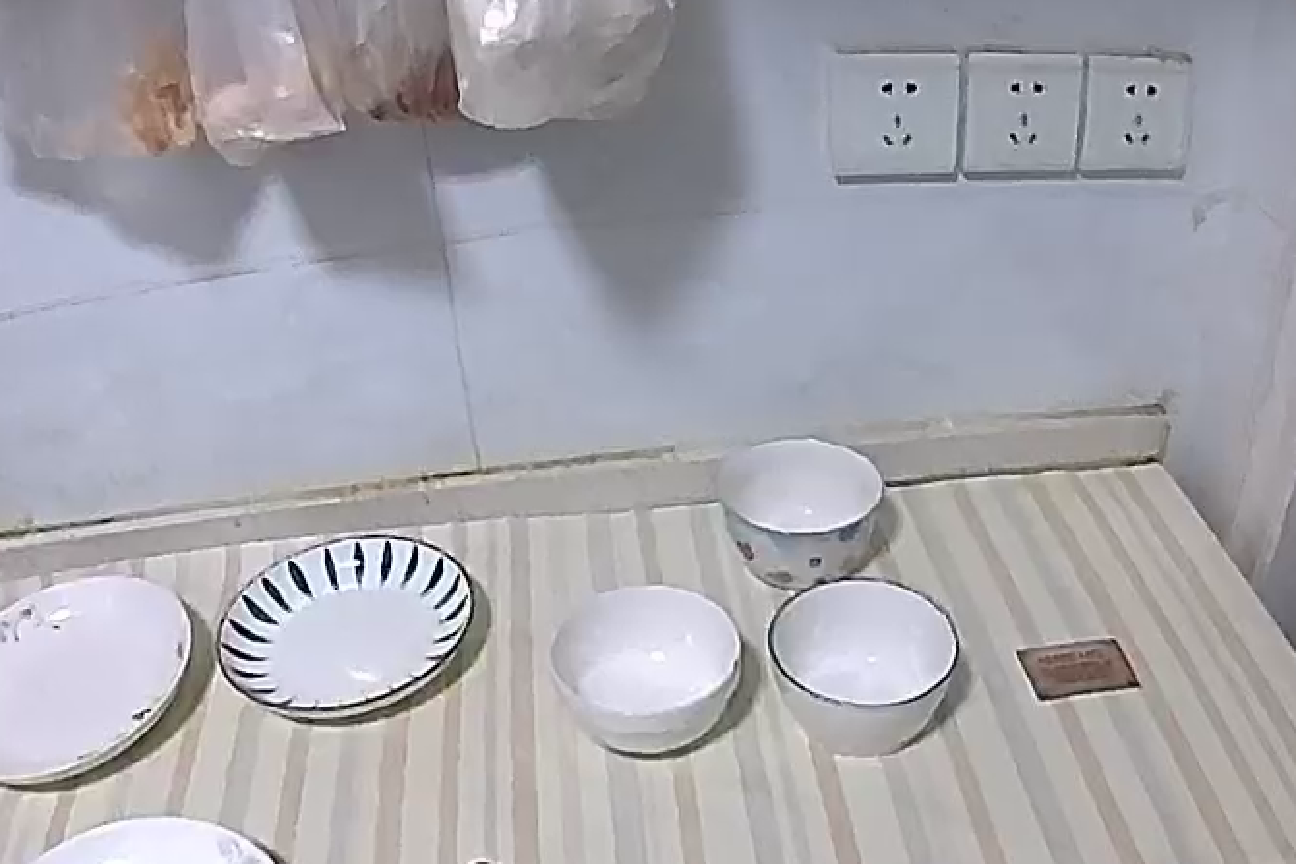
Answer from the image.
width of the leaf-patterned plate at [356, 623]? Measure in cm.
18.2 cm
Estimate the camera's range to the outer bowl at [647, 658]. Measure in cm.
78.7 cm
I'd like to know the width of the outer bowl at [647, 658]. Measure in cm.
11.8 cm
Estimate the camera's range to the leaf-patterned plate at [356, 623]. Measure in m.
0.844 m
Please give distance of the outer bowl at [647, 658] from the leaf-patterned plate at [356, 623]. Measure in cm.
21.4 cm
